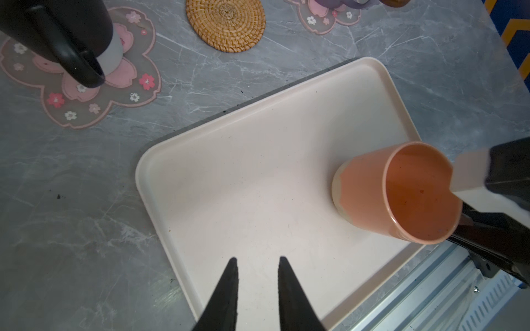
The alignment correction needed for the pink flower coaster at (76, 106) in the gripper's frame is 8 inches to the left and 2 inches up.
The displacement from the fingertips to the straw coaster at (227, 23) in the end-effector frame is 2 inches to the left, 5 inches up and 10 inches forward.
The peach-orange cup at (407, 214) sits 9 inches from the gripper's fingertips.
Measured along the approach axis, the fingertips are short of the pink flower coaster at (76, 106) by 6 inches.
